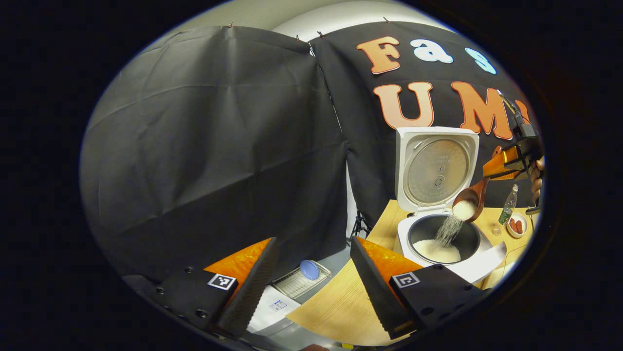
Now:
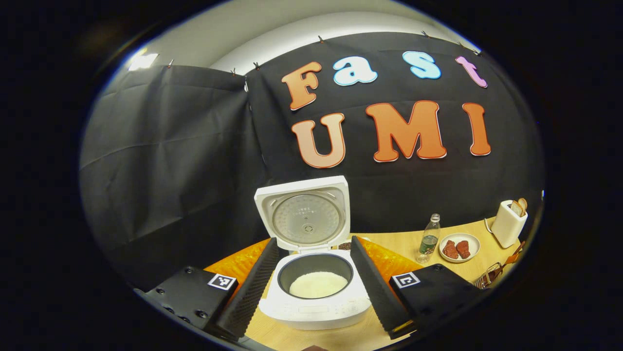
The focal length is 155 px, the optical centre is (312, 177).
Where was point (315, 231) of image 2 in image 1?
[442, 185]
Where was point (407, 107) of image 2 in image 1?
[482, 90]
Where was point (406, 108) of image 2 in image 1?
[481, 91]
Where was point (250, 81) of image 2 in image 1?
[316, 47]
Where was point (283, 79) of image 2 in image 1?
[358, 46]
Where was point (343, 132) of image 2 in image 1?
[432, 100]
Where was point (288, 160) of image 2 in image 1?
[366, 122]
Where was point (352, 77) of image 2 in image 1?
[431, 56]
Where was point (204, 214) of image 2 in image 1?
[278, 172]
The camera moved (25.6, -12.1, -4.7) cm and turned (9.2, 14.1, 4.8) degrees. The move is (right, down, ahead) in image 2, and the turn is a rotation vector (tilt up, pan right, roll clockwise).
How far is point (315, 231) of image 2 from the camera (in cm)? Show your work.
In image 1: (442, 185)
Lens distortion: too large to triangulate
Depth ≈ 42.4 cm
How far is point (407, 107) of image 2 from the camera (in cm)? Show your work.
In image 1: (482, 90)
Lens distortion: too large to triangulate
Depth ≈ 55.7 cm
